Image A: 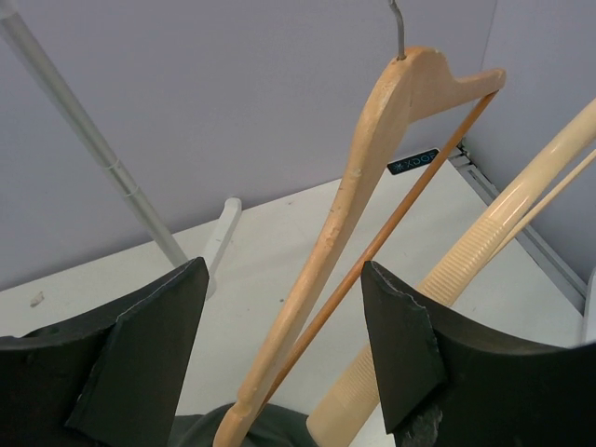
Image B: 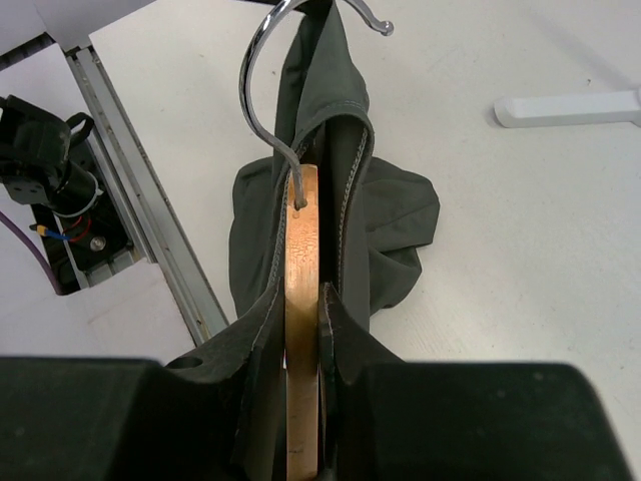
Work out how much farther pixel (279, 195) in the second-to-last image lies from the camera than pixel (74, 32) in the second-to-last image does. 28.6 centimetres
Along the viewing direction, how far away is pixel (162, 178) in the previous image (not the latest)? 63.6 centimetres
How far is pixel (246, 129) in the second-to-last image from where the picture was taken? 60.8 centimetres
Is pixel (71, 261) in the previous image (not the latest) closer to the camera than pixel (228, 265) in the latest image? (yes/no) no
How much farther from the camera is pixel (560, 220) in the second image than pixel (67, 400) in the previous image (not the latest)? 36.9 centimetres
